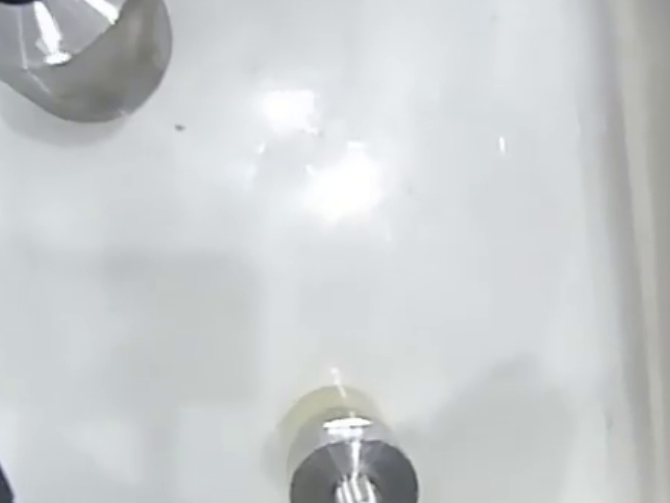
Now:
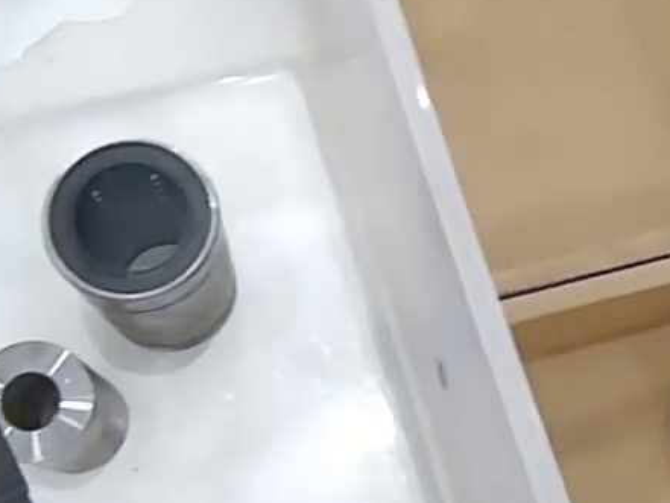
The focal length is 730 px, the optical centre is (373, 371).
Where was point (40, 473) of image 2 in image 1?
[24, 107]
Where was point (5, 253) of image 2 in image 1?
out of view
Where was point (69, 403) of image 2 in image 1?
out of view
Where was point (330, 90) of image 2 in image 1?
out of view
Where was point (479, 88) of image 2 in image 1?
out of view
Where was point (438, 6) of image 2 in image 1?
out of view
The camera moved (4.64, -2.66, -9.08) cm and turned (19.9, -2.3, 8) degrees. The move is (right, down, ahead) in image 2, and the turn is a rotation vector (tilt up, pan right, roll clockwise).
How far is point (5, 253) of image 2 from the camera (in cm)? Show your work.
Same point in image 1: out of view, so can't triangulate
Estimated depth ≈ 27.7 cm
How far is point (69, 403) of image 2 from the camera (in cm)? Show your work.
Same point in image 1: out of view, so can't triangulate
Estimated depth ≈ 22.1 cm
